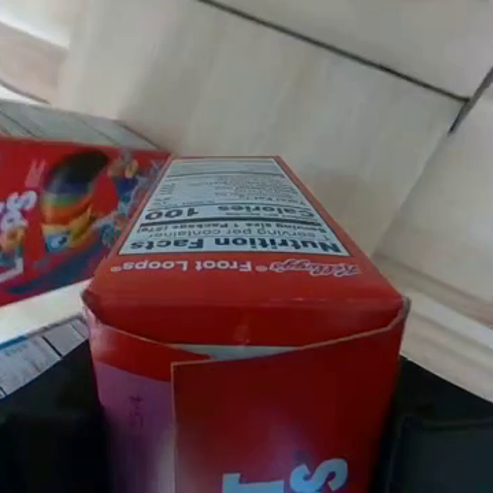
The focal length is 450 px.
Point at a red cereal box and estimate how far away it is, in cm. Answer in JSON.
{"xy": [247, 312], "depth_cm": 5.7}
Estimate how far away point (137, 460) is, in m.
0.064
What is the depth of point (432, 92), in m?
0.174
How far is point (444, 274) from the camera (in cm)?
22.0
